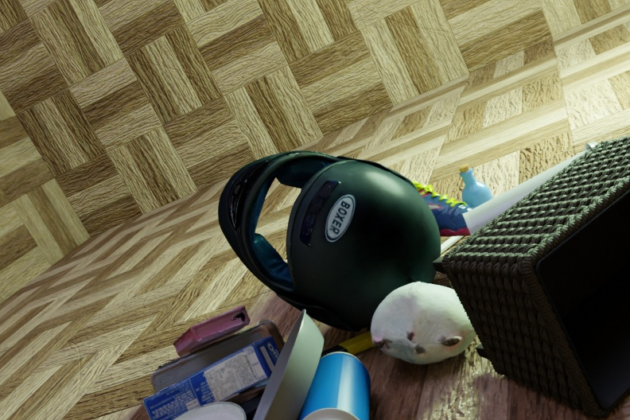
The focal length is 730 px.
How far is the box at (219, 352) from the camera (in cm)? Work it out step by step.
Edges: (151, 377), (280, 332)
Actual span parallel to the image plane ~ 21.1 cm
Apparent span = sqrt((280 - 151)**2 + (377 - 332)**2) = 137 px
Depth = focal length * actual span / apparent span = 730 * 21.1 / 137 = 112.4 cm
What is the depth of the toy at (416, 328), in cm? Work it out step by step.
Edges: (369, 328), (474, 328)
Actual span parallel to the image plane ~ 13.5 cm
Apparent span = 474 - 369 = 105 px
Depth = focal length * actual span / apparent span = 730 * 13.5 / 105 = 93.9 cm
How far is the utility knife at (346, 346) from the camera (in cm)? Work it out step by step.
Edges: (255, 389), (371, 336)
Actual span parallel to the image plane ~ 18.6 cm
Apparent span = sqrt((371 - 255)**2 + (389 - 336)**2) = 128 px
Depth = focal length * actual span / apparent span = 730 * 18.6 / 128 = 106.1 cm
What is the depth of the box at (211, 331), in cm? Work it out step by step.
Edges: (174, 347), (247, 314)
Actual span parallel to the image plane ~ 12.9 cm
Apparent span = sqrt((247 - 174)**2 + (347 - 314)**2) = 80 px
Depth = focal length * actual span / apparent span = 730 * 12.9 / 80 = 117.7 cm
